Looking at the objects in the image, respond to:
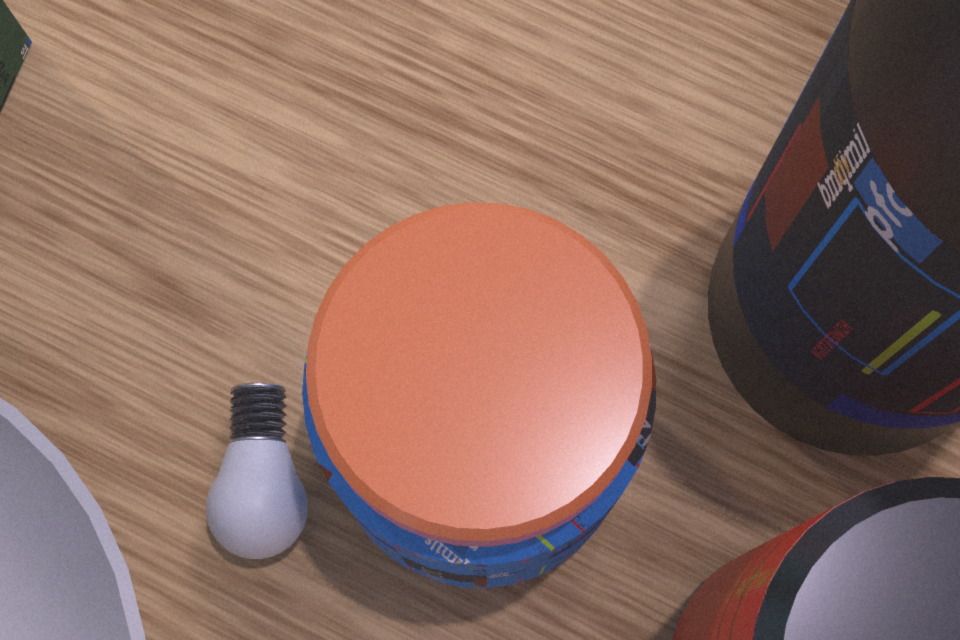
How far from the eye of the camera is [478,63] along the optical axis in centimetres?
39.3

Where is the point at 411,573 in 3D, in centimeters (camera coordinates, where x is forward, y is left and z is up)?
(36.0, 1.7, -6.2)

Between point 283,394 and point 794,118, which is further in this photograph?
point 283,394

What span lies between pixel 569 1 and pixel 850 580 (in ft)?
0.68

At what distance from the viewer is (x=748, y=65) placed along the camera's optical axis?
393 millimetres

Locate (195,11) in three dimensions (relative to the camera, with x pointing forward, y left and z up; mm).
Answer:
(397, 77, 83)

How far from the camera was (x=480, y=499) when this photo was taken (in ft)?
0.88

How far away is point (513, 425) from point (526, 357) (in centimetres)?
1.3

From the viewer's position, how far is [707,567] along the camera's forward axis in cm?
36.1

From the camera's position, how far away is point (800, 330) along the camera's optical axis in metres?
0.30

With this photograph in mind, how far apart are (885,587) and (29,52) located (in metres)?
0.27

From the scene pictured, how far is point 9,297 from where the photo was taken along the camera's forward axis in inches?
14.87

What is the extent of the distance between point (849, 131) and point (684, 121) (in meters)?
0.16

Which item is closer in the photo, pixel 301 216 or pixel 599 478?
pixel 599 478

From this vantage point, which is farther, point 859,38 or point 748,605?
point 748,605

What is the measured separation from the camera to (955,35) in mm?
190

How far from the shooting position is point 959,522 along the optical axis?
0.24 metres
